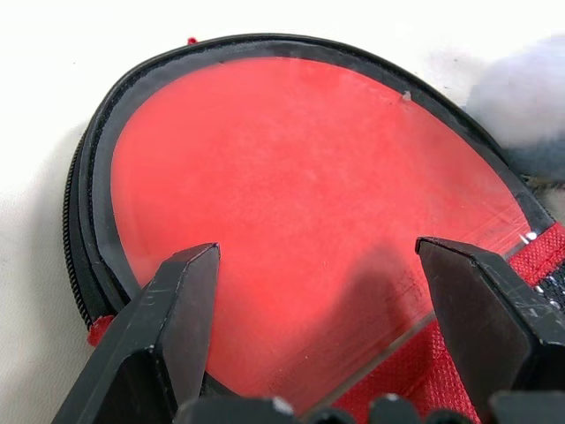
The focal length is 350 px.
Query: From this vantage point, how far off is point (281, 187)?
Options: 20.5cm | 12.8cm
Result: 12.8cm
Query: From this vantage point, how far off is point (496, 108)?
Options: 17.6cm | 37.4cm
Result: 17.6cm
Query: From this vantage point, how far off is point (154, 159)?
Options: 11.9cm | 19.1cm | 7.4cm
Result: 11.9cm
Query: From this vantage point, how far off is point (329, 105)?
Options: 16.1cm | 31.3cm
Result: 16.1cm
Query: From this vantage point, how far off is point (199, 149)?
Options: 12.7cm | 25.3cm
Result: 12.7cm
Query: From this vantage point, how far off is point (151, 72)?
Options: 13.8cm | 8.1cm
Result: 13.8cm
